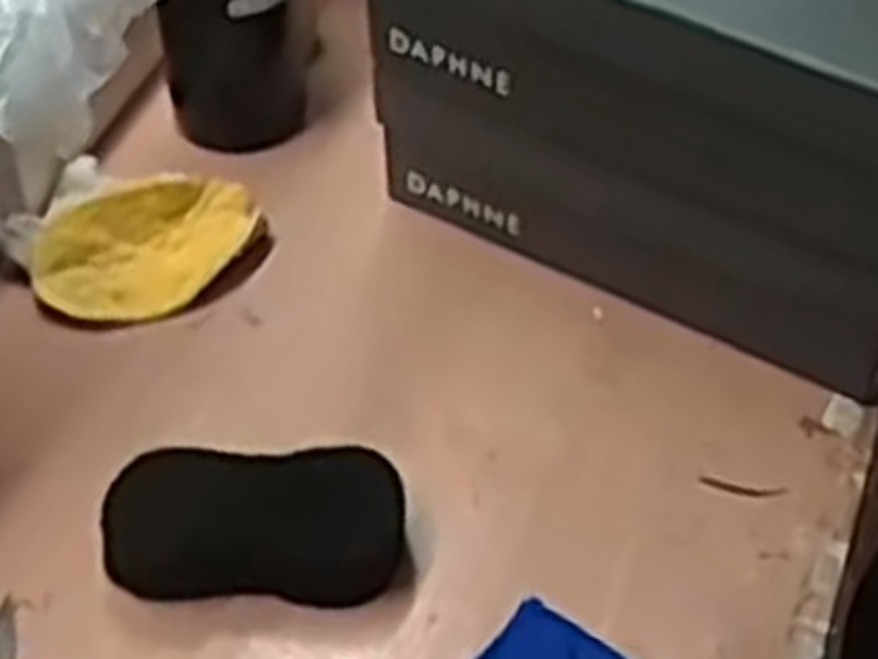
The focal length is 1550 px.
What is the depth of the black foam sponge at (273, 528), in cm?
67.6
